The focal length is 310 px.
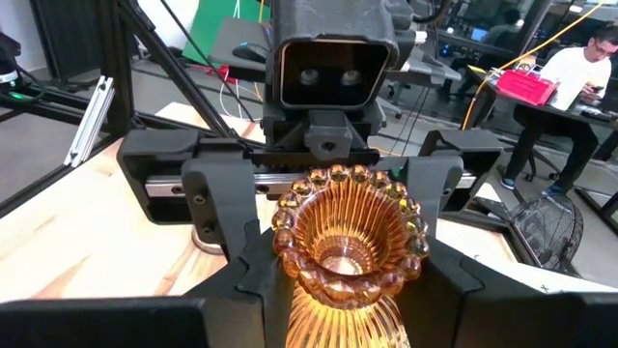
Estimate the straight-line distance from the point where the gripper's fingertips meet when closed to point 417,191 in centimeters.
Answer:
4.7

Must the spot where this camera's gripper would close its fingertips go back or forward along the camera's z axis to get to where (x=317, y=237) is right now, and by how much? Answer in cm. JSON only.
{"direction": "back", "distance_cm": 2.5}

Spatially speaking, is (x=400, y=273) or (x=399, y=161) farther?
(x=399, y=161)

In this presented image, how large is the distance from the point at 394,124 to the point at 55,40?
301.9 cm

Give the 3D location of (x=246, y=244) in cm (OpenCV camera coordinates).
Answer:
(-2.7, 2.7, 12.3)

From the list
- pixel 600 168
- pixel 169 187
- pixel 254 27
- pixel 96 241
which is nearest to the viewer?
pixel 169 187

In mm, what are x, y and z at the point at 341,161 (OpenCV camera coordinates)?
(13, -7, 159)

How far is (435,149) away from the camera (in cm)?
15.2

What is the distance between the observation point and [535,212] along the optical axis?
147.4 centimetres

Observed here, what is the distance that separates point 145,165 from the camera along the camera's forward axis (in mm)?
139

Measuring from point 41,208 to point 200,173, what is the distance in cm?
41.1

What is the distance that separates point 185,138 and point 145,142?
1.6 cm

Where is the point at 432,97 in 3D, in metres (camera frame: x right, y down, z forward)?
(1.458, -0.978, 3.912)

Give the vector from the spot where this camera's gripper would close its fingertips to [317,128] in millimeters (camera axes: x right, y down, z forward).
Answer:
(-10, -40, 35)

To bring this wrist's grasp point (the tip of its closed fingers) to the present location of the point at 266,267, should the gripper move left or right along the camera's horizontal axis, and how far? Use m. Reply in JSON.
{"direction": "left", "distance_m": 0.021}

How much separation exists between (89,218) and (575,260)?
255.8 centimetres

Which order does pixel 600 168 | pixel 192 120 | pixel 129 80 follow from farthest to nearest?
1. pixel 600 168
2. pixel 192 120
3. pixel 129 80

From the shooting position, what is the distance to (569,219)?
1542mm

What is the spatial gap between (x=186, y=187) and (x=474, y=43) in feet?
13.040

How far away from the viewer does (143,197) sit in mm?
148

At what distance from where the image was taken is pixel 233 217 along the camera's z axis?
12.6cm

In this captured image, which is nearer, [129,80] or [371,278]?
[371,278]

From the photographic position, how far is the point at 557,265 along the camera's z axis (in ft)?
4.828

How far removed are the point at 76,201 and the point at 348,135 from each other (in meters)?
0.441

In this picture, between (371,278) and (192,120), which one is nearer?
(371,278)

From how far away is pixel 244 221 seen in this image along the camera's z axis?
127 mm

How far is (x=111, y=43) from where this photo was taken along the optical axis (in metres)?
0.474
